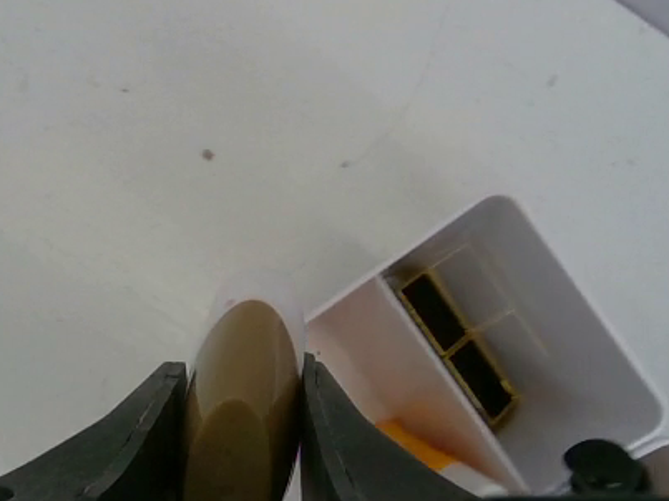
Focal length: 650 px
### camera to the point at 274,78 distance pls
14.2 inches.

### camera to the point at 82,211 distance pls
12.8 inches.

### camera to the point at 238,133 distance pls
13.8 inches.

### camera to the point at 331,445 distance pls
3.7 inches.

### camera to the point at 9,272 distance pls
12.3 inches.

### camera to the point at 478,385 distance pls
12.1 inches.

